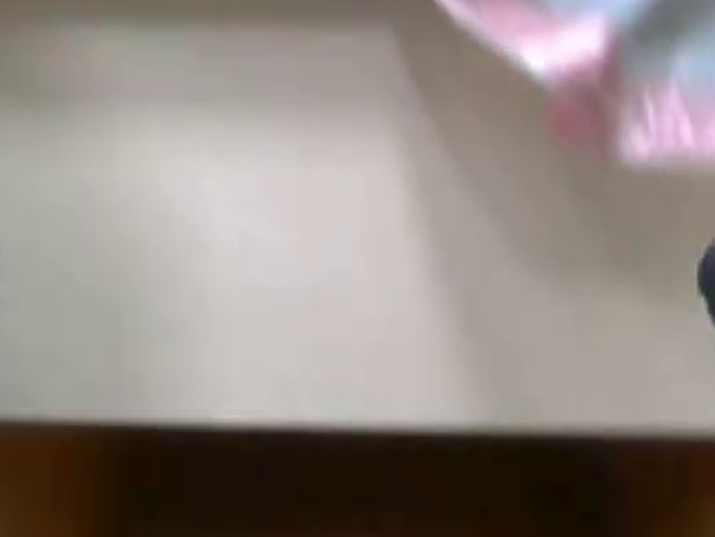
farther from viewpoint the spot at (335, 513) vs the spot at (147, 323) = spot at (335, 513)
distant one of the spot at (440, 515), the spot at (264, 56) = spot at (440, 515)
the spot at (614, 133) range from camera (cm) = 26.6
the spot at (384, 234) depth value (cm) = 33.2
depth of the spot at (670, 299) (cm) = 34.5
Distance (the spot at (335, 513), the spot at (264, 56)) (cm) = 38.5
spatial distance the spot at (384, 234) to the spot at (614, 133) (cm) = 9.7
